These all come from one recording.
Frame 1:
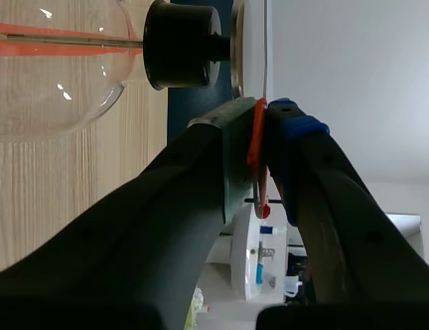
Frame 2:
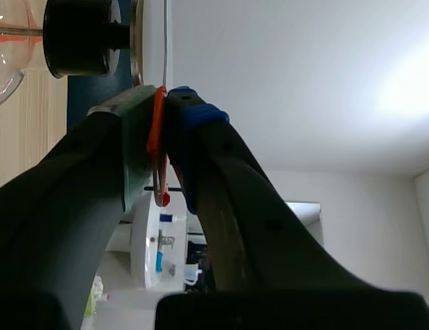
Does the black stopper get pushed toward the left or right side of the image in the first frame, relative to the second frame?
right
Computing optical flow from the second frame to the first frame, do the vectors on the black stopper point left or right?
right
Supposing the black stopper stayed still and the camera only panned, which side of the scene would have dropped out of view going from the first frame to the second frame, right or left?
left
